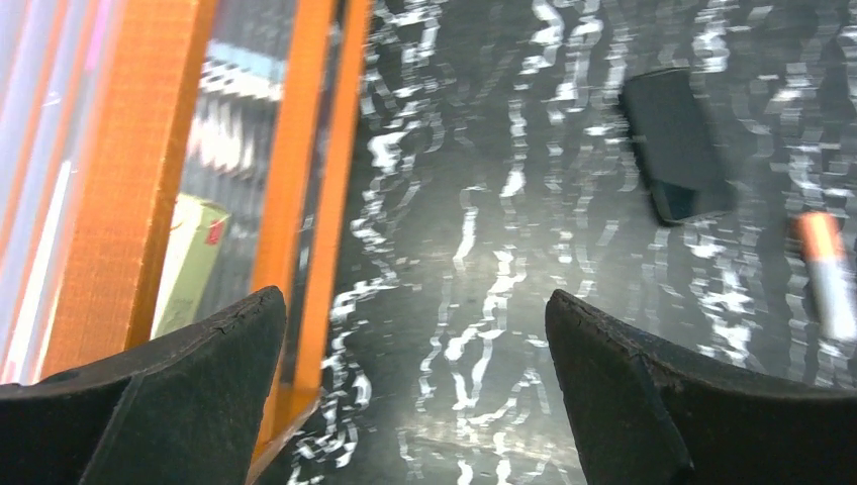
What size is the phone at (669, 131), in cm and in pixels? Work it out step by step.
Actual size: about 15.0 cm
Edge pixels: (648, 72), (701, 218)
Size in the image = sqrt((701 - 648)^2 + (218 - 72)^2) = 155 px
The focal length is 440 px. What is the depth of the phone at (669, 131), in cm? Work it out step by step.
Distance = focal length * actual size / size in the image = 440 * 15.0 / 155 = 42.6 cm
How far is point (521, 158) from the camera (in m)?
0.42
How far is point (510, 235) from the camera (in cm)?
40.4
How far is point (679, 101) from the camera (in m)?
0.42
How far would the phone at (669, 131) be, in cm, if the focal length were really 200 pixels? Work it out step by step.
Distance = focal length * actual size / size in the image = 200 * 15.0 / 155 = 19.4 cm
